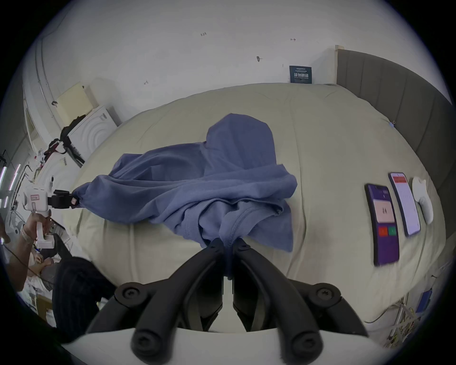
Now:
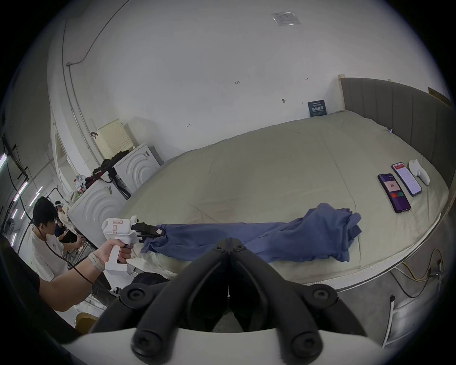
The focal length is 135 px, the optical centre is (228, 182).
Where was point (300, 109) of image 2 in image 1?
[279, 73]
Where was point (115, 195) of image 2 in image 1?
[69, 165]
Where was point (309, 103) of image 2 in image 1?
[291, 67]
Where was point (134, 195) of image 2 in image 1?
[85, 164]
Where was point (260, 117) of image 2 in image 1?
[227, 75]
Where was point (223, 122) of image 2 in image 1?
[183, 79]
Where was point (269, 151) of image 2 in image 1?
[212, 113]
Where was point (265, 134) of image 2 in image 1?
[222, 94]
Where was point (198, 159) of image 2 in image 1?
[144, 121]
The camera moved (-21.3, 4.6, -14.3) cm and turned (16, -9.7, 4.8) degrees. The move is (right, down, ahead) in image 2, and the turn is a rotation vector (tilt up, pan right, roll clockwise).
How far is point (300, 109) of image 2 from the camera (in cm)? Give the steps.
Match in image 1: (279, 73)
Lens distortion: too large to triangulate
Depth ≈ 100.3 cm
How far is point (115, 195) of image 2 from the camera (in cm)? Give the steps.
Match in image 1: (69, 165)
Lens distortion: too large to triangulate
Depth ≈ 97.4 cm
